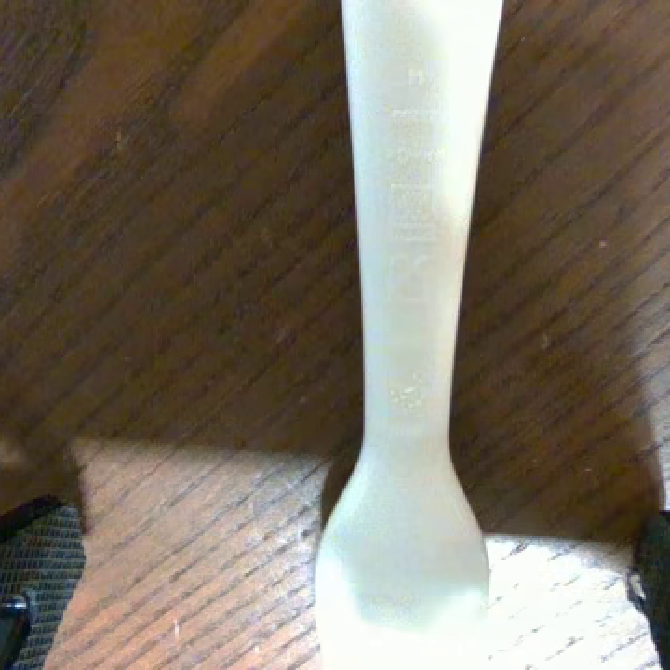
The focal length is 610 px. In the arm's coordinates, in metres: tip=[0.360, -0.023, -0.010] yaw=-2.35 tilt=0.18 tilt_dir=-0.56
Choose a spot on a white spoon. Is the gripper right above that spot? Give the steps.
White spoon: pixel (404, 564)
Going straight down, the gripper lands at: (354, 554)
Gap right in the image ≈ 0.008 m
Gap up in the image ≈ 0.003 m
Image right, in the arm's axes = (cos(yaw), sin(yaw)) = (cos(-2.35), sin(-2.35)) = (-0.703, -0.711)
Image up, in the arm's axes = (-sin(yaw), cos(yaw)) = (0.711, -0.703)
Move = gap right · image right + gap up · image up = 0.008 · (-0.703, -0.711) + 0.003 · (0.711, -0.703) = (-0.003, -0.008) m
Goal = tip + move = (0.360, -0.023) + (-0.003, -0.008) = (0.357, -0.031) m
Distance to move = √((-0.003)² + (-0.008)²) = 0.009 m
Lined up (within 0.02 m)? 0.009 < 0.02, so yes
